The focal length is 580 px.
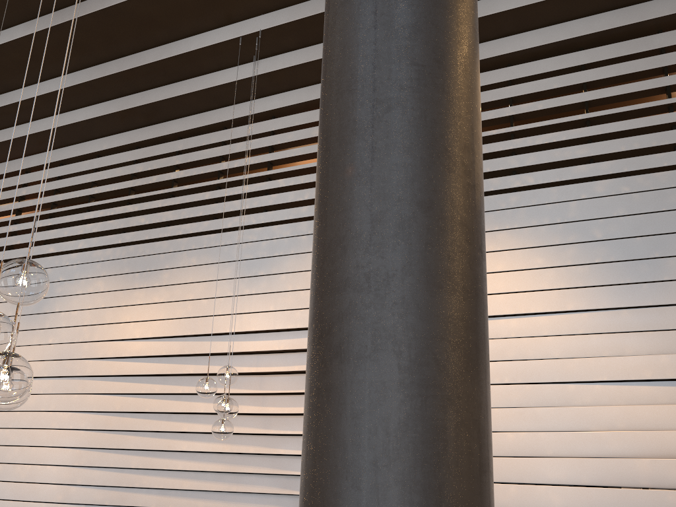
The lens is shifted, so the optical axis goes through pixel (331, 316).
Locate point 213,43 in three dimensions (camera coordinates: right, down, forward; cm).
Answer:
(-113, -262, 560)

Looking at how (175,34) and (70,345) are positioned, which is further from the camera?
(70,345)

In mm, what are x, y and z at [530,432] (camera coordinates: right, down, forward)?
(1403, 819, 4100)

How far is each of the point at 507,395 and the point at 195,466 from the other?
3.07 metres

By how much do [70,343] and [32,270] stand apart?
4.54 metres

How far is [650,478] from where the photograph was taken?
346cm

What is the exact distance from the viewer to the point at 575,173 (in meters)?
4.62

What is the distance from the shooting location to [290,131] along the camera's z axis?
6.04 meters

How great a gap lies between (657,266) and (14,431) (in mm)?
6221

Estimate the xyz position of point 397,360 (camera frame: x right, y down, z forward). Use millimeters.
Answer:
(118, 78, 1028)

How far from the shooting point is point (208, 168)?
20.3 feet

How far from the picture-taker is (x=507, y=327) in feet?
14.8

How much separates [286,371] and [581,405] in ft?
8.22

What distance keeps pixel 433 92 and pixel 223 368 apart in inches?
147

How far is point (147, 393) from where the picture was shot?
18.9 feet

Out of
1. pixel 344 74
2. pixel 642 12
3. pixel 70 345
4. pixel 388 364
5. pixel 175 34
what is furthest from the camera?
pixel 70 345

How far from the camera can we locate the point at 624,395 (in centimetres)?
405

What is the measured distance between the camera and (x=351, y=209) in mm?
1142

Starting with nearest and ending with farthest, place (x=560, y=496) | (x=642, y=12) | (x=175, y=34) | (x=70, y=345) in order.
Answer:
(x=560, y=496) < (x=642, y=12) < (x=175, y=34) < (x=70, y=345)

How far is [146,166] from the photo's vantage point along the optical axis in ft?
21.6

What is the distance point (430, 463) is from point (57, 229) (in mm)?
6768

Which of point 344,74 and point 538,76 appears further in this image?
point 538,76

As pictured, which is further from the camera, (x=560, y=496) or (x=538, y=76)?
(x=538, y=76)
